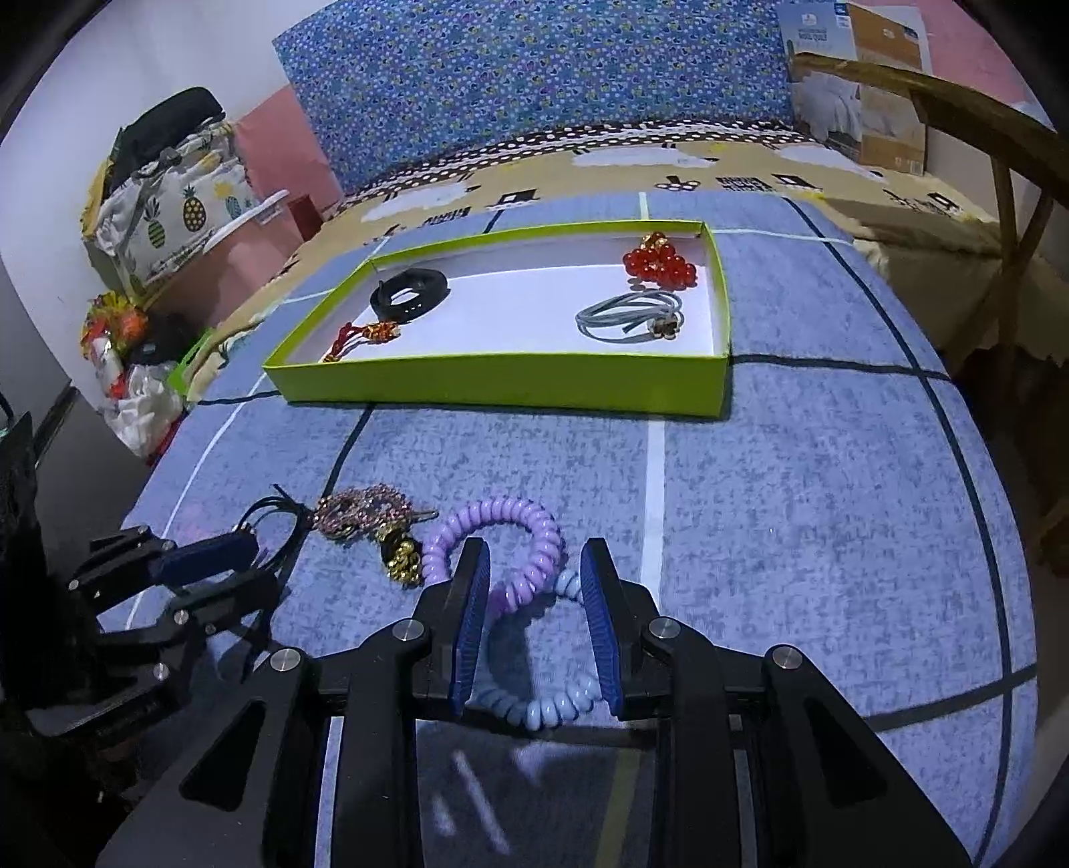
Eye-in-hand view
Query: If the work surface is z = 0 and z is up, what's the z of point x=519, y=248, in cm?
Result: 1.6
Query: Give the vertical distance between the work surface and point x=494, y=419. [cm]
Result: 0.0
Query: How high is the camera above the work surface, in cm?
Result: 13.2
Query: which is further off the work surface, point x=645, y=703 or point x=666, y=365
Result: point x=645, y=703
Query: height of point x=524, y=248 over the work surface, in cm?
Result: 1.6
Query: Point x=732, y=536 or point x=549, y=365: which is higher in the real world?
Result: point x=549, y=365
